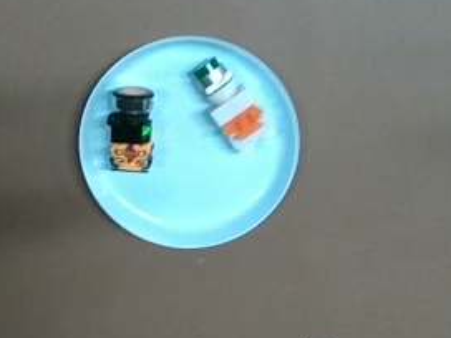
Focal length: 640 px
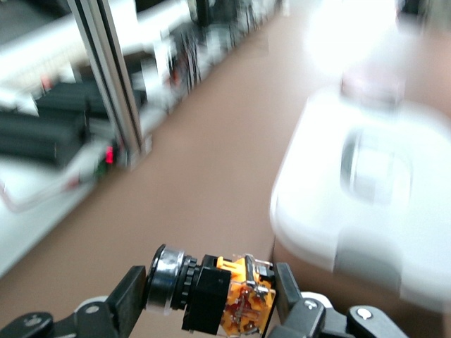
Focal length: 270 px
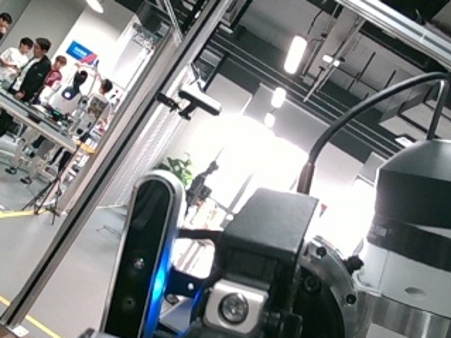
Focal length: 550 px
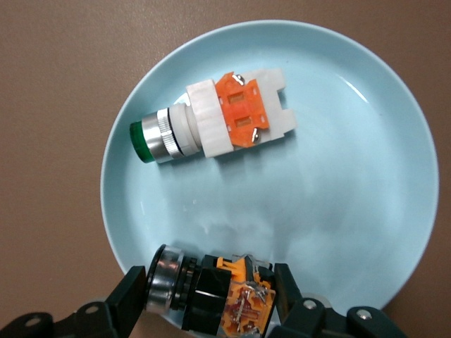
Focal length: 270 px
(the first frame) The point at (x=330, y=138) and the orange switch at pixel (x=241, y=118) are 3 in apart.
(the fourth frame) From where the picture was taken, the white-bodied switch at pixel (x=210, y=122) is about 5 in away.
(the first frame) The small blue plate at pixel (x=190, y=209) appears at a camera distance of 23 in.
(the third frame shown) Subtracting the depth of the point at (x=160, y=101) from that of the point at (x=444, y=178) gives -41 in.
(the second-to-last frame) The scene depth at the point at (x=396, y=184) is 13 in.
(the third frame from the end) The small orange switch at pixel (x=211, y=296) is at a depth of 5 in.
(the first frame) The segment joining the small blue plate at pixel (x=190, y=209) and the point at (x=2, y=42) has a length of 9 in.
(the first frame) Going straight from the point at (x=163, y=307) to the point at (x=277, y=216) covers 5 in.
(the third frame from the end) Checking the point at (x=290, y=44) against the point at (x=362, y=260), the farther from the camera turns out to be the point at (x=290, y=44).
